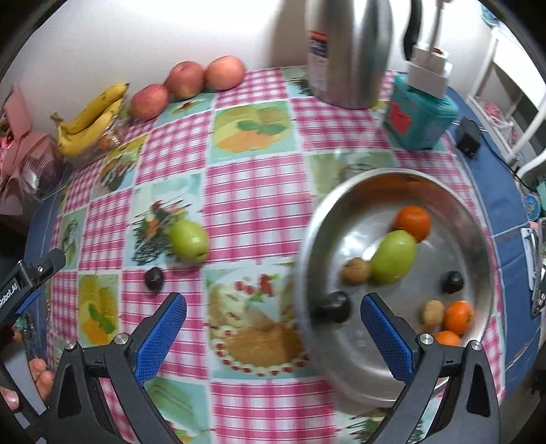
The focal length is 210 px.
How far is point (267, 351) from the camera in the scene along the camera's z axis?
0.582ft

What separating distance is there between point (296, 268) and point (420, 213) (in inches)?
5.29

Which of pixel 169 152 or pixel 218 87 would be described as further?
pixel 218 87

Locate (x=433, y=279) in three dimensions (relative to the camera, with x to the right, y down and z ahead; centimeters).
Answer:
(17.7, 4.9, 17.6)

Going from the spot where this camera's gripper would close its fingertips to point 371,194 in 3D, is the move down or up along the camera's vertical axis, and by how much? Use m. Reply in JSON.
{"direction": "up", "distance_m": 0.079}

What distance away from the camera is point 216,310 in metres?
0.196

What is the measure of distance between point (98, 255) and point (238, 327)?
0.241 metres

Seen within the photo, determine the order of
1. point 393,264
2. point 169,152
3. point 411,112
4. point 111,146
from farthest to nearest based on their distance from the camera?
point 111,146 > point 169,152 > point 411,112 > point 393,264

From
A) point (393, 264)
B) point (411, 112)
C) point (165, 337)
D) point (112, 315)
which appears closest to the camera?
point (165, 337)

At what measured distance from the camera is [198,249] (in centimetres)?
18.8

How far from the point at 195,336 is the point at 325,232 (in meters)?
0.167

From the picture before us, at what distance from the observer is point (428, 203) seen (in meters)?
0.191

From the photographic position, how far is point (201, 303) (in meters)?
0.200

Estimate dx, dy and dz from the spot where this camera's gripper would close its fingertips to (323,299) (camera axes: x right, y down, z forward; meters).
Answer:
(0.045, 0.021, 0.050)

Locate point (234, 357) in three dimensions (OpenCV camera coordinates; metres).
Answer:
(-0.036, 0.119, 0.178)

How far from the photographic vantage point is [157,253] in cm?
22.4

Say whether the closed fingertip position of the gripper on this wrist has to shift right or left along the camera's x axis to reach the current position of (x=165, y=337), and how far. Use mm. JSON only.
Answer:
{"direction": "left", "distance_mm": 51}

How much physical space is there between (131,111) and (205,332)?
1.470ft

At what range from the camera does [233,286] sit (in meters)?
0.202

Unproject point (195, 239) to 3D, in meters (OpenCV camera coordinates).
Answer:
(-0.072, 0.004, 0.187)

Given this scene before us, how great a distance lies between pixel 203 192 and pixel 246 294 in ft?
0.428

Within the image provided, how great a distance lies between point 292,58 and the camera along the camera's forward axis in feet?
1.013

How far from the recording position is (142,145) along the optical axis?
290 mm

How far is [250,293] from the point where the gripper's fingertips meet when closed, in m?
0.075

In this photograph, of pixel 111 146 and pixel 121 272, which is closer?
pixel 121 272

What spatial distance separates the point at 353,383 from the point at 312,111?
333 mm
